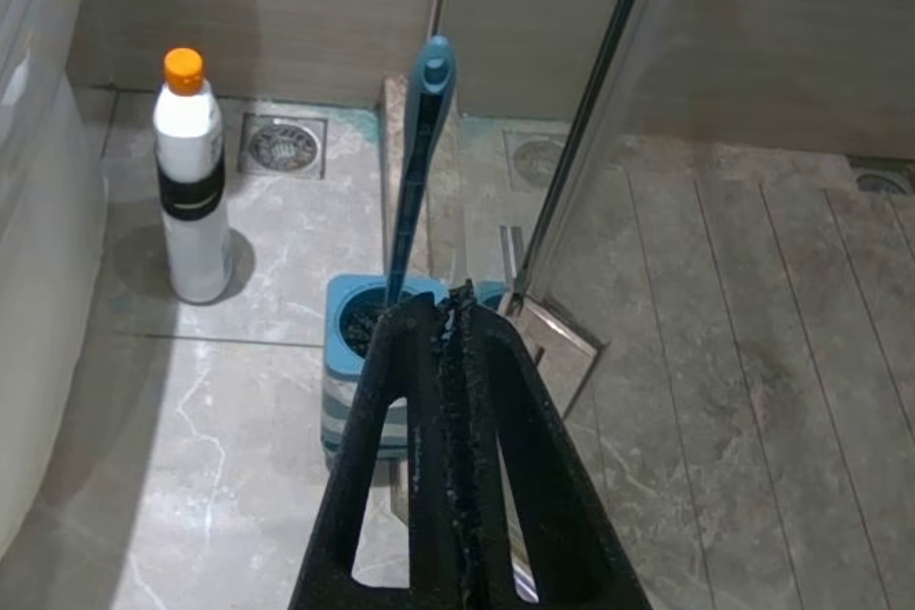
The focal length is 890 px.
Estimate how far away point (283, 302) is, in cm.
92.5
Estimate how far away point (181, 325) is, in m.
0.90
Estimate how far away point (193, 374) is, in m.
0.87
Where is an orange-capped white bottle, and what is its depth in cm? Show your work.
Pixel: (192, 182)
Edge pixels: (158, 177), (225, 174)
Apparent size = √((225 - 158)² + (177 - 174)²) = 67 px
Actual size ≈ 5.9 cm
Depth = focal length · actual size / apparent size = 890 · 5.9 / 67 = 78.4 cm
